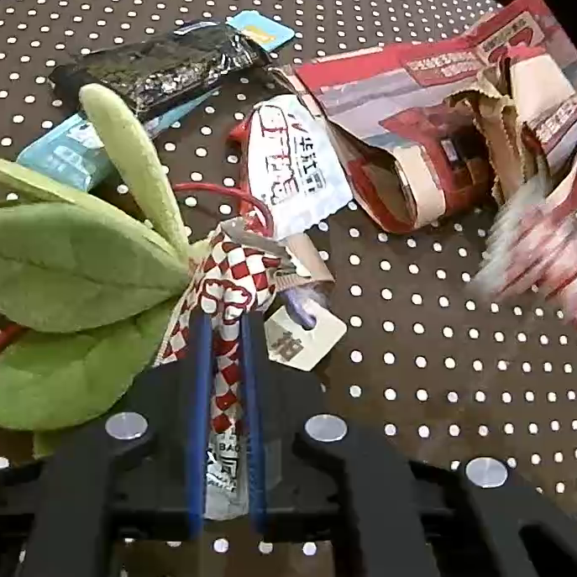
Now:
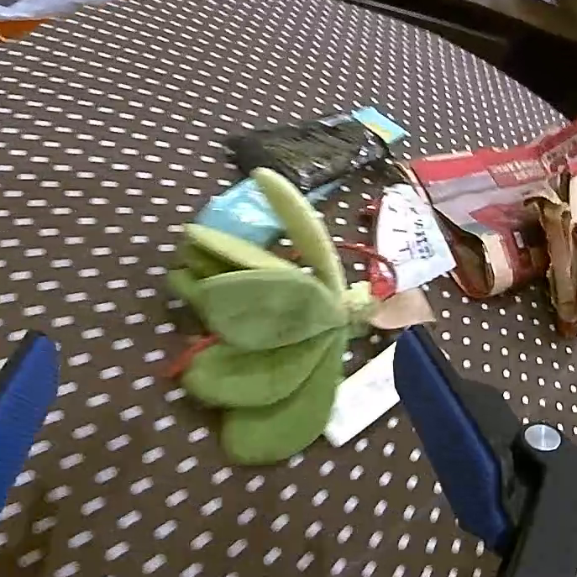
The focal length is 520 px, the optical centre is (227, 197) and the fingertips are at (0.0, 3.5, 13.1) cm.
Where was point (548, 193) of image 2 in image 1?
[483, 86]
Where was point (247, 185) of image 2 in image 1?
[74, 120]
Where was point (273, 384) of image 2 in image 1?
[91, 386]
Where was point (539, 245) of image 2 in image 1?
[479, 155]
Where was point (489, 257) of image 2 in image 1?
[406, 177]
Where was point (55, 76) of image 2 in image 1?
out of view
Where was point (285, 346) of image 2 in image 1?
[102, 326]
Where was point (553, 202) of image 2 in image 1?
[489, 96]
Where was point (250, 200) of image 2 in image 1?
[78, 137]
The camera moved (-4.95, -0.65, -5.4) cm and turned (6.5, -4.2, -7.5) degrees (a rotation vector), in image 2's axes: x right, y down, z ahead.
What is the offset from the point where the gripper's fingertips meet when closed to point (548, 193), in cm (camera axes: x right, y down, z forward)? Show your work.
Same point in image 1: (483, 86)
Lens distortion: too large to triangulate
Depth by eye ≈ 23.2 cm
Right of the camera ≈ 16.7 cm
Down from the camera ≈ -0.2 cm
From the fingertips = (right, down, depth) - fingertips = (16.7, -0.2, 23.2) - (0.0, 3.5, 13.1) = (16.7, -3.7, 10.1) cm
Would the fingertips close on that exact spot? no
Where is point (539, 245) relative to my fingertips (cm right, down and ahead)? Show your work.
Same point in image 1: (479, 155)
Lens distortion: too large to triangulate
Depth by eye ≈ 24.2 cm
Right of the camera ≈ 16.8 cm
Down from the camera ≈ 2.6 cm
From the fingertips = (right, down, depth) - fingertips = (16.8, 2.6, 24.2) - (0.0, 3.5, 13.1) = (16.8, -0.9, 11.1) cm
Would the fingertips close on that exact spot? no
